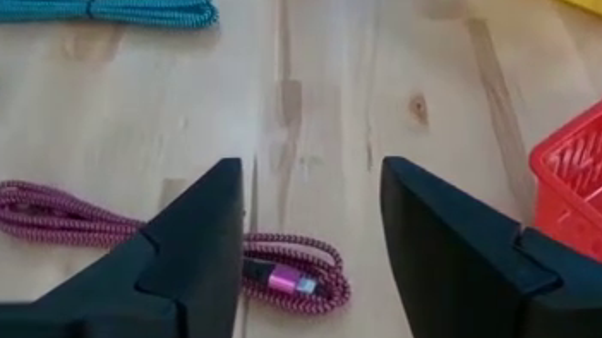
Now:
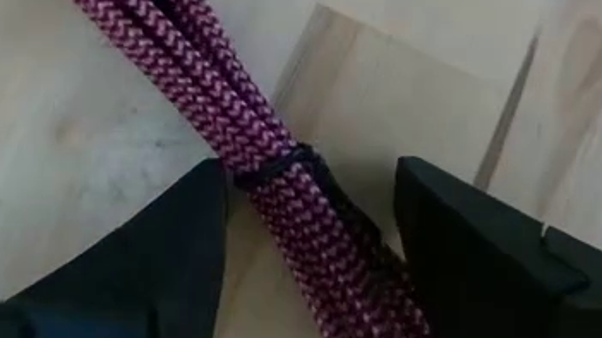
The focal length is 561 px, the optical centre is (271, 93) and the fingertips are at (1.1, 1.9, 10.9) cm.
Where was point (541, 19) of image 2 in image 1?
[254, 150]
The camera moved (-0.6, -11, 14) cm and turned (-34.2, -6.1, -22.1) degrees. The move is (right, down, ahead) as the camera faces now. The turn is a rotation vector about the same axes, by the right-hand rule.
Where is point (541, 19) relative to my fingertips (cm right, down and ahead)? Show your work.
Same point in image 1: (254, 150)
Lens distortion: small
Corrected for the turn = (254, 150) rotated by (34.2, 6.1, 22.1) degrees = (365, -201)
Parallax in y = -201 - 19 = -220 px
Pixels from centre = -201 - 93 = -294 px
Depth = (focal length × move down - pixels from centre × move ahead) / parallax = (561 × (-11) - (-294) × 14) / (-220) = (-6171 - (-4116)) / (-220) = -2055 / (-220) = 9.3 cm
Right of the camera = (x - centre x) × depth / focal length = (541 - 271) × 9.3 / 561 = 4.5 cm
Down from the camera = (y - centre y) × depth / focal length = (19 - 93) × 9.3 / 561 = -1.2 cm
From the fingertips = (right, down, depth) - fingertips = (4.5, -1.2, 9.3) - (1.1, 1.9, 10.9) = (3.4, -3.1, -1.6) cm
Between the fingers? no
